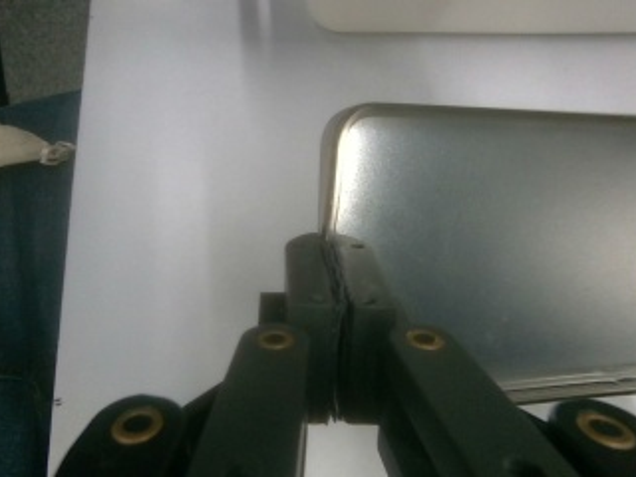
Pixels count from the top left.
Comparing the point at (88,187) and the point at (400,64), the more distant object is the point at (400,64).
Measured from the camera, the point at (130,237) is 18.7 cm away.
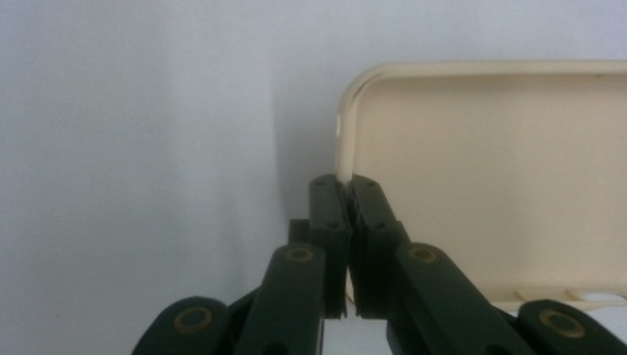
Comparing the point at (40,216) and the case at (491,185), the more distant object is the case at (491,185).
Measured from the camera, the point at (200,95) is 12.1 cm away.
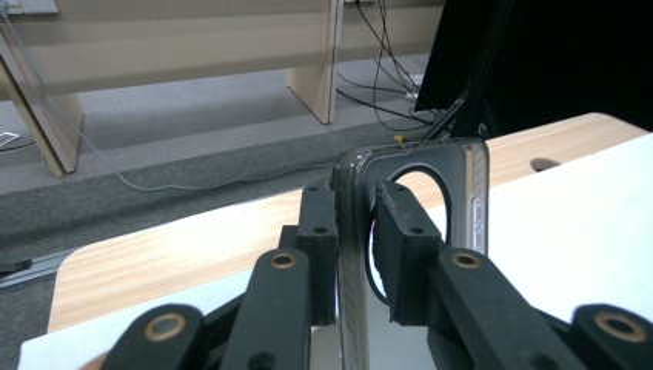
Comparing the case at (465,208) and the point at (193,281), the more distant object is the point at (193,281).
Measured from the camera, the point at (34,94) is 117.0 cm away.
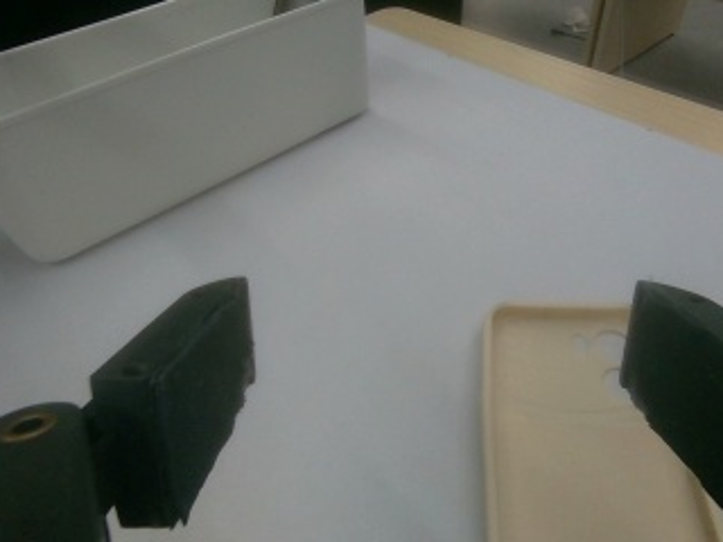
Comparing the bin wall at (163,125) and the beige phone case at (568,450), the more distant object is the bin wall.
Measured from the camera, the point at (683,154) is 31.8 cm away.
